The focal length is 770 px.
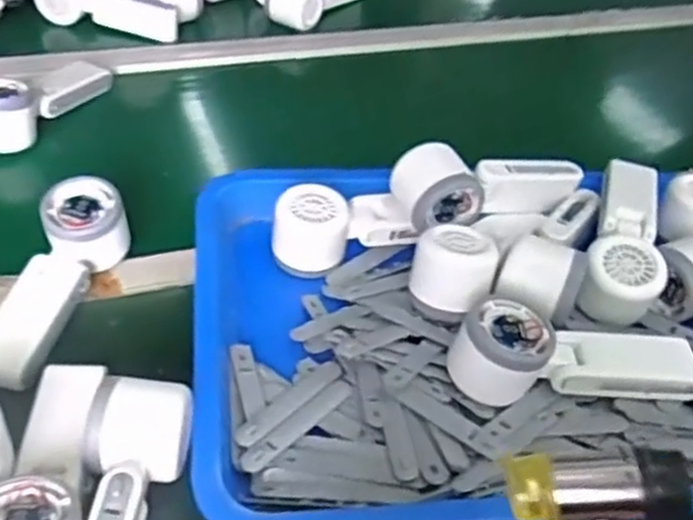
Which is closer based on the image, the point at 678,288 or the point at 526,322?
the point at 526,322

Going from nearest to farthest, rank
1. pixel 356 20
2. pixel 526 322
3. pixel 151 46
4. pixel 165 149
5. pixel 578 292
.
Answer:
pixel 526 322 → pixel 578 292 → pixel 151 46 → pixel 356 20 → pixel 165 149

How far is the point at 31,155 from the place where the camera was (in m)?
0.745

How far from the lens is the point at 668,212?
0.662m

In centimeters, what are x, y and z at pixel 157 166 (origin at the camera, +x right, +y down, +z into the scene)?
(-29.4, -14.5, 117.9)

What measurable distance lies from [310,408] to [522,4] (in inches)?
48.24

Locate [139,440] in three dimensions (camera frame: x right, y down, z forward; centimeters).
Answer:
(-12.1, 10.6, 44.2)

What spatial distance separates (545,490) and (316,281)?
35.0 centimetres

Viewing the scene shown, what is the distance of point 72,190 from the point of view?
0.573 m

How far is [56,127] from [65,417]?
0.388 m

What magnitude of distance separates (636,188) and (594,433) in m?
0.238

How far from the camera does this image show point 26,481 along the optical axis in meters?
0.409

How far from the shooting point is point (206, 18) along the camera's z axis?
1004 mm

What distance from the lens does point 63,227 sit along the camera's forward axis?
0.557 meters

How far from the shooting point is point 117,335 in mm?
547

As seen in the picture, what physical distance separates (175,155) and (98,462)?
81.8cm

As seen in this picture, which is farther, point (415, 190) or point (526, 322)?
point (415, 190)

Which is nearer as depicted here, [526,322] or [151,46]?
[526,322]

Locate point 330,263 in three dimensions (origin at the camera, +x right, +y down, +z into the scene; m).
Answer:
(-0.013, 0.003, 0.613)

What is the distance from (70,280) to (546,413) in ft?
1.139

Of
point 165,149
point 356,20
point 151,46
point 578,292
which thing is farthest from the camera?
point 165,149

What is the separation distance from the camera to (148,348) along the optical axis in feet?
1.788

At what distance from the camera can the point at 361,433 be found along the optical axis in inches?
19.64
